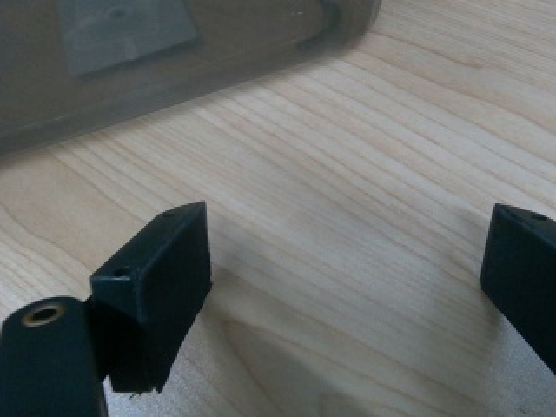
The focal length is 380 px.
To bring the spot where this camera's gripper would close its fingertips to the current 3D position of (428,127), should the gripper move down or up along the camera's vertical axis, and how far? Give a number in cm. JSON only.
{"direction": "up", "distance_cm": 3.4}

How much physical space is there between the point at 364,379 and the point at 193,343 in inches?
1.74

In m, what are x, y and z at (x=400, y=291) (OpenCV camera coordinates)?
(0.033, 0.022, 0.100)

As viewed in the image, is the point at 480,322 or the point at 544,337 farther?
the point at 480,322

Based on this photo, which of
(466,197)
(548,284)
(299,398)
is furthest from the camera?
(466,197)

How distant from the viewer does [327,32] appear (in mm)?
155

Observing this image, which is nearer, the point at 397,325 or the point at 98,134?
the point at 397,325

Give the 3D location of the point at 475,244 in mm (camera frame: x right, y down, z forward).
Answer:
(57, 10, 104)

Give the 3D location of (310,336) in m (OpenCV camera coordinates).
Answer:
(0.009, 0.033, 0.097)

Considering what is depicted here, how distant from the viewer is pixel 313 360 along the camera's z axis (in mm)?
94

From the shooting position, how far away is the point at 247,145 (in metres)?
0.130

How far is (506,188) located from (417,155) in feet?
0.095

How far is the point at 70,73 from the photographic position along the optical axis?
6.05 inches

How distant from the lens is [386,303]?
3.90 inches

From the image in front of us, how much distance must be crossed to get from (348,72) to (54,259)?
11.7cm

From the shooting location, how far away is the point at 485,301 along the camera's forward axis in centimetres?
9.6

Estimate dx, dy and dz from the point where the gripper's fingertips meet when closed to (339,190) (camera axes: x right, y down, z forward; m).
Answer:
(0.001, -0.012, 0.006)

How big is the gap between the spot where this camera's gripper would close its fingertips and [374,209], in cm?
1.3

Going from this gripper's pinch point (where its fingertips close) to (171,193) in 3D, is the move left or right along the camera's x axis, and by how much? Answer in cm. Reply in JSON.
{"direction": "left", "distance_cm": 5.2}

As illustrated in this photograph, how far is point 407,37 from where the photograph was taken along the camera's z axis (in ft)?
0.491

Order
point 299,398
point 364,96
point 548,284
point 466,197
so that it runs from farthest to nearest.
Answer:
point 364,96
point 466,197
point 299,398
point 548,284

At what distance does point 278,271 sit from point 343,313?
0.83 inches

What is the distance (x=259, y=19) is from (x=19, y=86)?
0.320 feet

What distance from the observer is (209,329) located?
0.101 m

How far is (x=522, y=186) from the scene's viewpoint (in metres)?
0.112

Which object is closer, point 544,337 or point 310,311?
point 544,337
